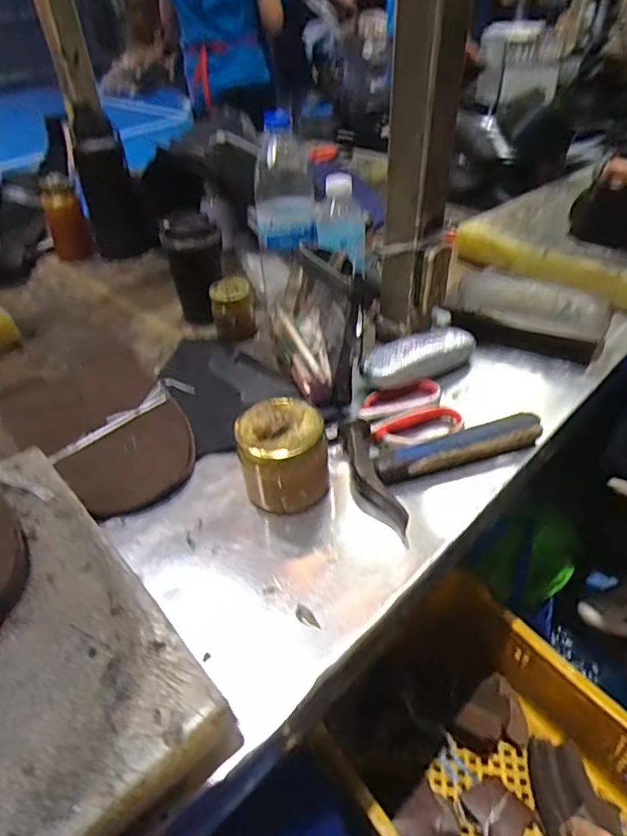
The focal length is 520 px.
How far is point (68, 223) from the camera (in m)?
0.900
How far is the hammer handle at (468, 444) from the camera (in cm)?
53.4
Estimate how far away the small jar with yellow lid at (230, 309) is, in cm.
74.8
